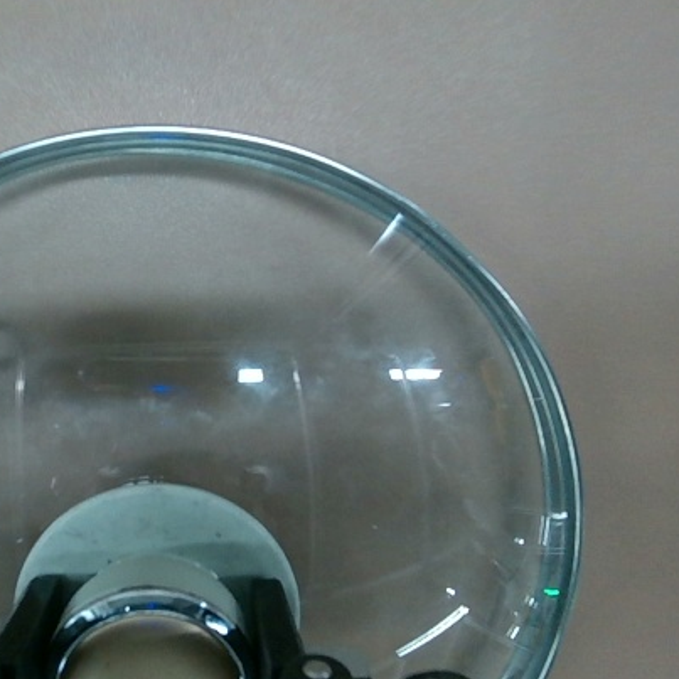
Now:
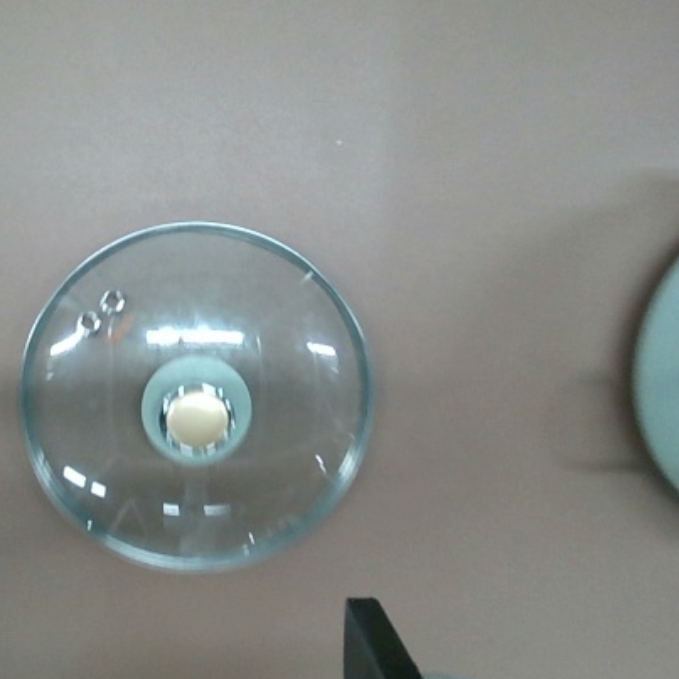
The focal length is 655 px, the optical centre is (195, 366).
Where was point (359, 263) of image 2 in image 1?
[504, 195]
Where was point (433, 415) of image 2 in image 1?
[666, 503]
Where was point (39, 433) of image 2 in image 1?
out of view
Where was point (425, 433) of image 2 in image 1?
[649, 541]
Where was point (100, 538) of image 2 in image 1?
out of view
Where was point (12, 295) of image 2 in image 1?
out of view
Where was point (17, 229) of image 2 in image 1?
out of view
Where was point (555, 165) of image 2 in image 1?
out of view
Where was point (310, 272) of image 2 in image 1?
[400, 215]
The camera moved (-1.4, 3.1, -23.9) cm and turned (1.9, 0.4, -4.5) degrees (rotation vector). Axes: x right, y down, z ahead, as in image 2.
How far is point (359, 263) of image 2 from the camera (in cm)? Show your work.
In image 1: (504, 195)
Lens distortion: small
With the camera's turn undone = (504, 195) rotated by (-1.9, -0.4, 4.5) degrees = (508, 243)
Parallax in x = 508 - 359 = 149 px
Pixels from centre = 508 - 195 = 313 px
Depth = (focal length × move right - pixels from centre × move ahead) / parallax = (655 × (-1.4) - 313 × (-23.9)) / 149 = (-917 - (-7480.7)) / 149 = 6563.7 / 149 = 44.1 cm
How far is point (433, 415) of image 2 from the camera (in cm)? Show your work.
In image 1: (666, 503)
Lens distortion: small
With the camera's turn undone = (666, 503) rotated by (-1.9, -0.4, 4.5) degrees = (650, 562)
Parallax in x = 650 - 433 = 217 px
Pixels from centre = 650 - 195 = 455 px
Depth = (focal length × move right - pixels from centre × move ahead) / parallax = (655 × (-1.4) - 455 × (-23.9)) / 217 = (-917 - (-10874.5)) / 217 = 9957.5 / 217 = 45.9 cm
